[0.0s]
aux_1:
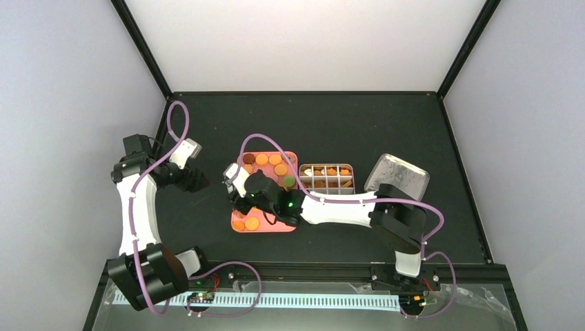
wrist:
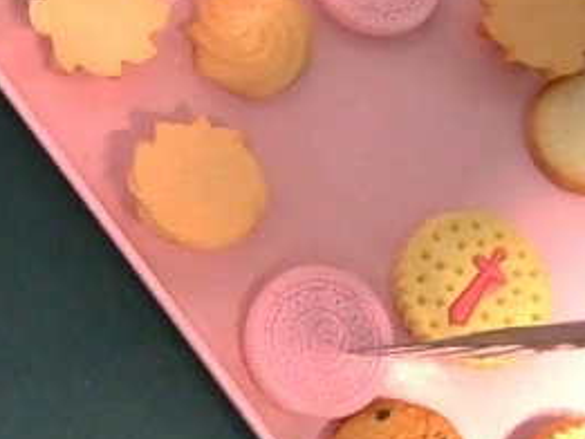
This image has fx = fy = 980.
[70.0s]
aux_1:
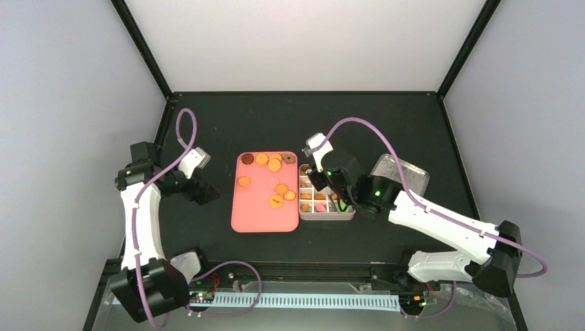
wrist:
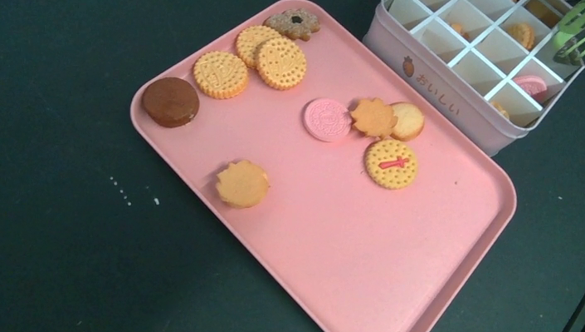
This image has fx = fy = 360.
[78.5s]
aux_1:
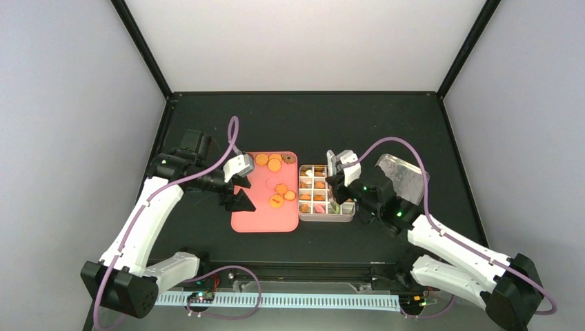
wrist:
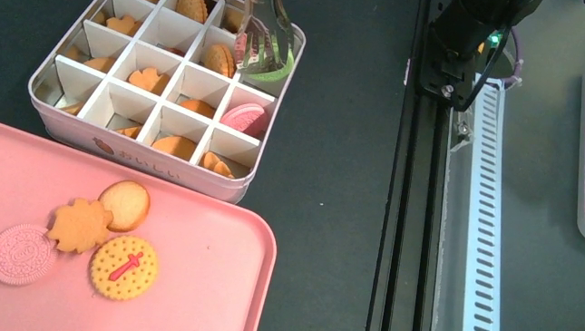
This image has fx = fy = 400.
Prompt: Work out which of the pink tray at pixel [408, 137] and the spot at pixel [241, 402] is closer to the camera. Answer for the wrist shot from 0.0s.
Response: the spot at pixel [241, 402]

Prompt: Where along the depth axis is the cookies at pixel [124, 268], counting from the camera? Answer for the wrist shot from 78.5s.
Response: about 28.9 cm

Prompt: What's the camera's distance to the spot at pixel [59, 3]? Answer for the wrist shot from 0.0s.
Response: about 28.6 cm

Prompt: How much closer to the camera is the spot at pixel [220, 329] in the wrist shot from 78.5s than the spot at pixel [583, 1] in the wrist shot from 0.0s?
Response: 4.5 cm

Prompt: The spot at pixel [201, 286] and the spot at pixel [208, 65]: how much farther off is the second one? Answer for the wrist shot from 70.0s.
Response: about 6.0 cm

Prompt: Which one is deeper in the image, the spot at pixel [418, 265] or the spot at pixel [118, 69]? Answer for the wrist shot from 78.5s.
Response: the spot at pixel [418, 265]

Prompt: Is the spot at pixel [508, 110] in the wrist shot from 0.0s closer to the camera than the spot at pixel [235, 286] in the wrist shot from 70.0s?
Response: no

